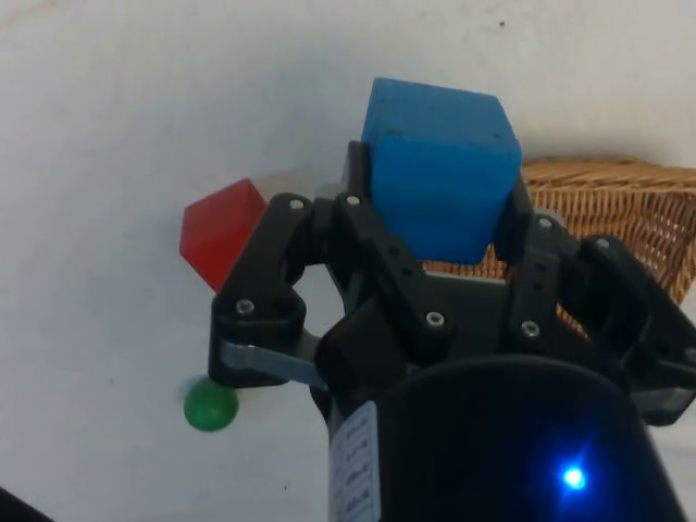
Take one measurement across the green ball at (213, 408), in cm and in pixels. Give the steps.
True span ≈ 4.1 cm
Edge pixels: (186, 397), (233, 416)
Span in pixels = sqrt((233 - 186)^2 + (416 - 397)^2) = 51 px
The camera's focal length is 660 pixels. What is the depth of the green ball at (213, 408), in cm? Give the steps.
Distance = focal length * true span / span in pixels = 660 * 4.1 / 51 = 53.1 cm
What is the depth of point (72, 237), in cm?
45.4
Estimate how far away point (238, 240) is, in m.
0.406
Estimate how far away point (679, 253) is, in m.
0.439
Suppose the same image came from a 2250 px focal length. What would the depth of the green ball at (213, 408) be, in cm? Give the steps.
Distance = focal length * true span / span in pixels = 2250 * 4.1 / 51 = 180.9 cm
